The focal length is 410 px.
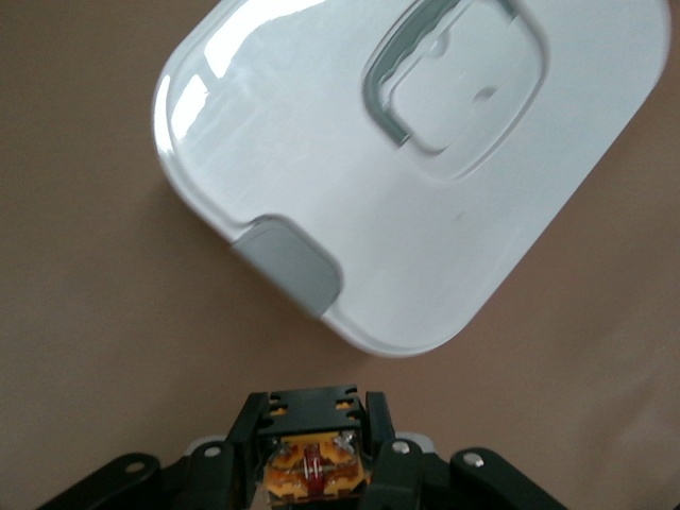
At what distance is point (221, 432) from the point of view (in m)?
0.385

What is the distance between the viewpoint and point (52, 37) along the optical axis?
1.047 feet

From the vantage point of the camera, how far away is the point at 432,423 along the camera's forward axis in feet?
1.473

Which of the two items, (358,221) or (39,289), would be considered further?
(39,289)

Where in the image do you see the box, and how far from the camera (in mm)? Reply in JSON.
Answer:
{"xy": [425, 180], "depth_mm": 255}

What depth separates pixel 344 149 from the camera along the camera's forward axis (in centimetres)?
23.8

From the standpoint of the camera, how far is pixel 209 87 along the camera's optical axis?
0.213m

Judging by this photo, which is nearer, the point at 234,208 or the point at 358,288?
the point at 234,208

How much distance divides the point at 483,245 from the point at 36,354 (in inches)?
14.29

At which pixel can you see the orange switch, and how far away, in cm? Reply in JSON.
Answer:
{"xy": [316, 458], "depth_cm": 13.4}

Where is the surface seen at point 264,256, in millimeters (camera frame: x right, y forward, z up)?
(-44, 230, 2)

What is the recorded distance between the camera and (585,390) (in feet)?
1.664

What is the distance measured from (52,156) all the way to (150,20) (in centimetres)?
13.7

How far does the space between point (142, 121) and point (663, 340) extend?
660mm

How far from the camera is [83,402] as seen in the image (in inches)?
13.79

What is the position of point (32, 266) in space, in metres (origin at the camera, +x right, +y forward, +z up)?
(-0.252, 0.330, -0.005)

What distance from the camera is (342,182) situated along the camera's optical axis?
0.240 meters

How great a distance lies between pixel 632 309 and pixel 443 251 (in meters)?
0.401
